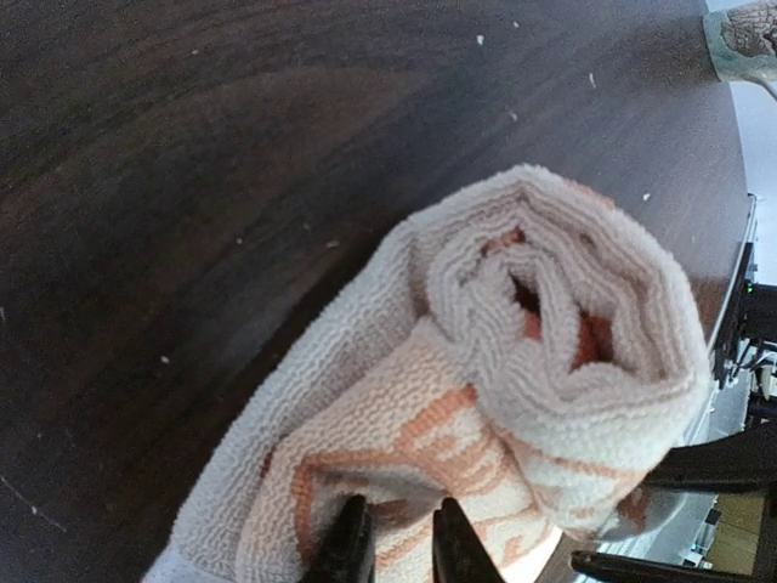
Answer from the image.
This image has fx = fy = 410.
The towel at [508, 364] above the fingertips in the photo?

Yes.

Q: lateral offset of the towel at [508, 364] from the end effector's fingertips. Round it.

Right 0.02 m.

